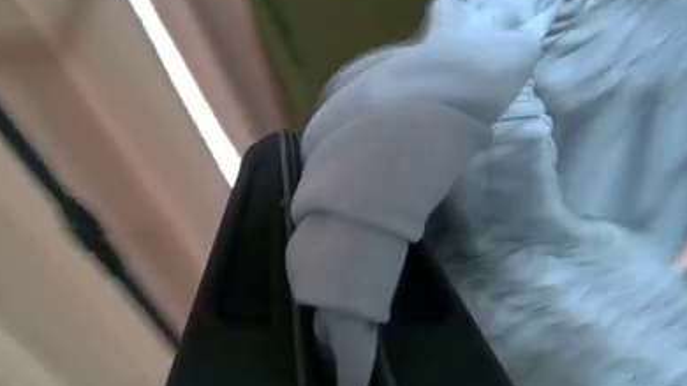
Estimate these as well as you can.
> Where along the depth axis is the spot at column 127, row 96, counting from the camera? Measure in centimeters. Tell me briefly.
The spot at column 127, row 96 appears at a camera distance of 68.2 centimeters.
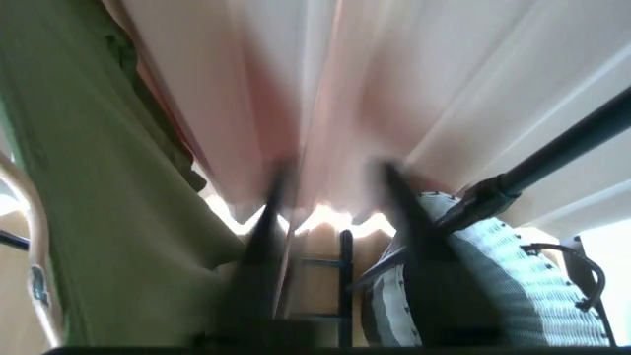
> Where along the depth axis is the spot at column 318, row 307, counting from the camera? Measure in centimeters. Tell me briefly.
The spot at column 318, row 307 appears at a camera distance of 96.7 centimeters.
